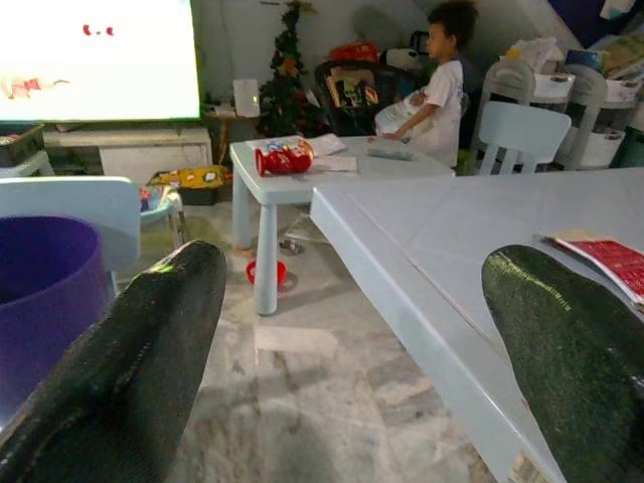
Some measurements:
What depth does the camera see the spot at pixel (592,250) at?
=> Roughly 39.5 centimeters from the viewpoint.
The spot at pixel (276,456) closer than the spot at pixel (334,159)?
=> yes
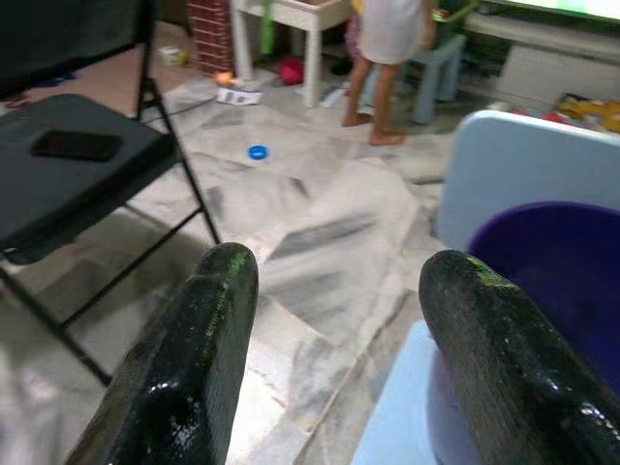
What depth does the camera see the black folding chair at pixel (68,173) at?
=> Roughly 79.5 centimeters from the viewpoint.
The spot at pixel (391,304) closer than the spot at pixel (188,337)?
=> no
